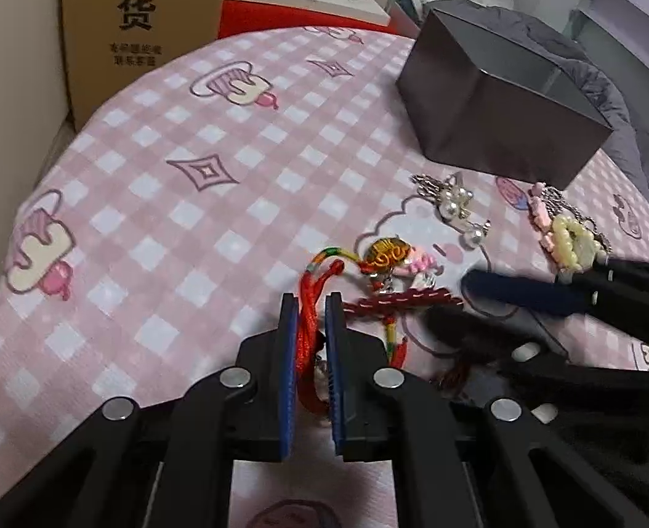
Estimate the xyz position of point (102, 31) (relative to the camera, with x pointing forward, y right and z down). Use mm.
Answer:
(737, -590, -593)

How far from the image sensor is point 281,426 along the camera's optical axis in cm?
7.4

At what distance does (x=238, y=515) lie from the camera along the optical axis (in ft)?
0.32

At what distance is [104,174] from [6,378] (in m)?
0.10

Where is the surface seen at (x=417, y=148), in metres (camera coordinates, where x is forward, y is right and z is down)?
(0.226, 0.059, -0.071)

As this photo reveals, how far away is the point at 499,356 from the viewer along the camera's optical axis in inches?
4.80

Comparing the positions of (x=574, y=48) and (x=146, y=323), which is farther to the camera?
(x=574, y=48)

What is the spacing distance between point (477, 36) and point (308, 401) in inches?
10.67

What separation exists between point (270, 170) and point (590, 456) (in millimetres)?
174

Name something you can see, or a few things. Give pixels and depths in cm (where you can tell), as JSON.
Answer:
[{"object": "pink checked table", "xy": [198, 198], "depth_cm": 15.7}, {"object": "dark grey box", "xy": [500, 113], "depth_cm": 19.2}, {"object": "red cord bracelet", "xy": [318, 285]}]

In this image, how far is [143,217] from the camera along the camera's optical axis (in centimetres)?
14.3

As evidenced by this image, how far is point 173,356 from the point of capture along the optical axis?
0.391ft

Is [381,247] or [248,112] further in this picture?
[248,112]

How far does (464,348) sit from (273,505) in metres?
0.09

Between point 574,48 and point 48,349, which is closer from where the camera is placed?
point 48,349

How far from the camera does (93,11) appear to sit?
2.229 ft

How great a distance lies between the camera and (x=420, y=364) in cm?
14.5

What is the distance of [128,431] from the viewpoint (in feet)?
0.21
